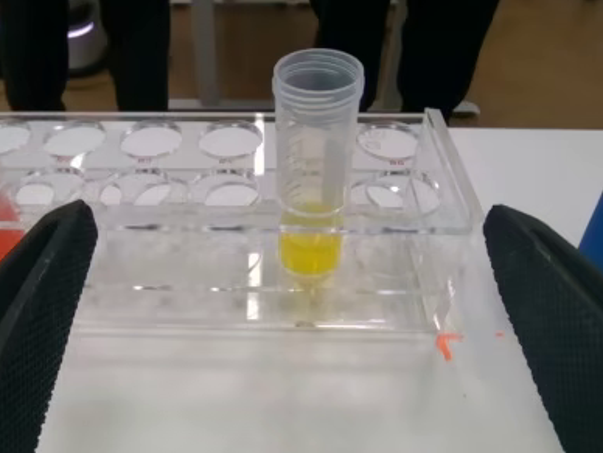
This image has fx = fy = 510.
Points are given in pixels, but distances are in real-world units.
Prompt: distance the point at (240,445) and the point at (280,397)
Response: 27 mm

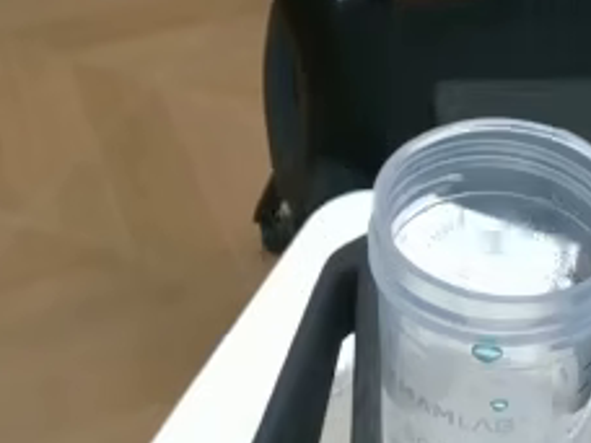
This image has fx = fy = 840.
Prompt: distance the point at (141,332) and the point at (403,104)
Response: 577 mm

